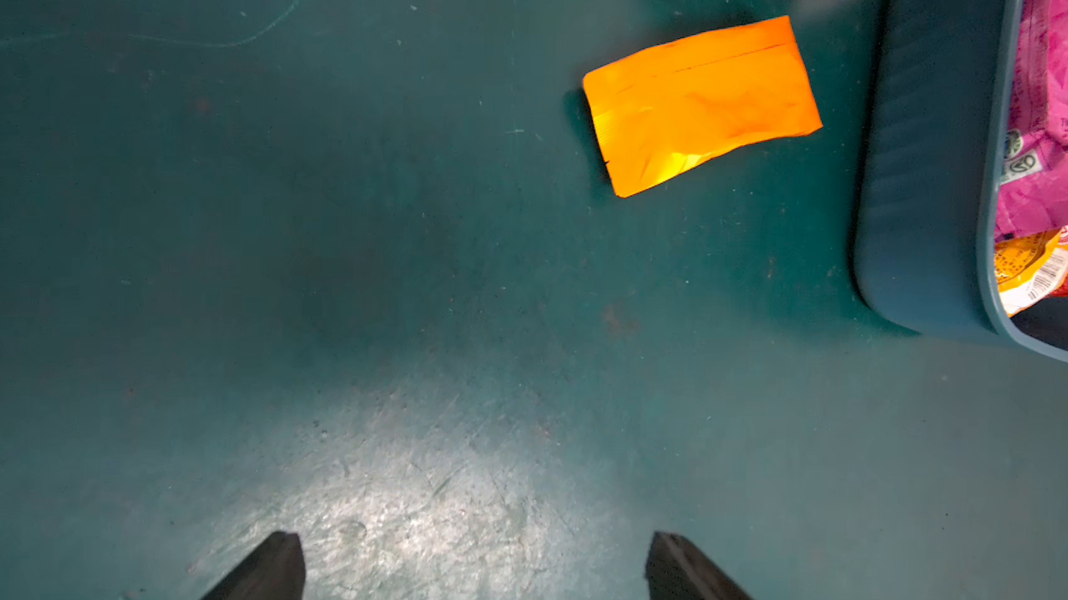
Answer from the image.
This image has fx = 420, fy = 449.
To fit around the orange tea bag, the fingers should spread 5.4 cm.
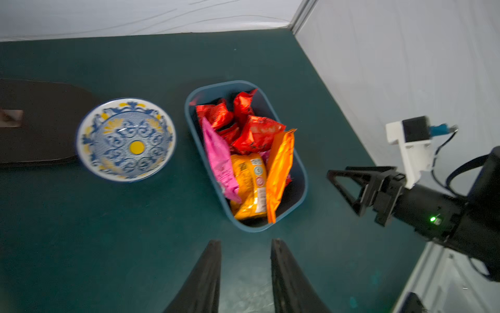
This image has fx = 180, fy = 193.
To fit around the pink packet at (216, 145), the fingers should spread 3.0 cm.
